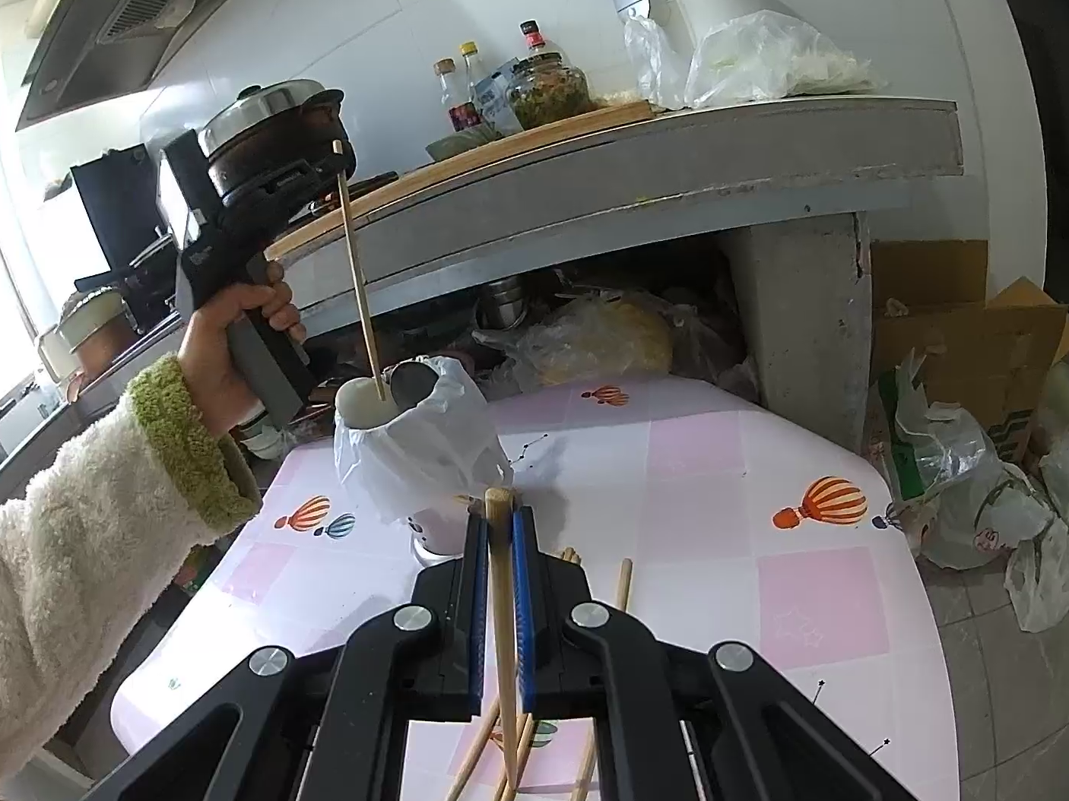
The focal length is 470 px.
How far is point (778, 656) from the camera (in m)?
0.236
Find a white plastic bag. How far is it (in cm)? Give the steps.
Position in the image: (439, 451)
Edge pixels: (338, 471), (488, 412)
Span in pixels = sqrt((488 - 338)^2 + (471 - 412)^2) = 161 px
Real span ≈ 13.1 cm
Depth = focal length * real span / span in pixels = 470 * 13.1 / 161 = 38.2 cm
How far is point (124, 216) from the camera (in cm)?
97.1
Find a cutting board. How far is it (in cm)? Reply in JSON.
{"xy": [604, 118], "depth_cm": 32.5}
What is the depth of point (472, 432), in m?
0.366
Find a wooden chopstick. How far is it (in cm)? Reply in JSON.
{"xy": [625, 568], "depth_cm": 34.9}
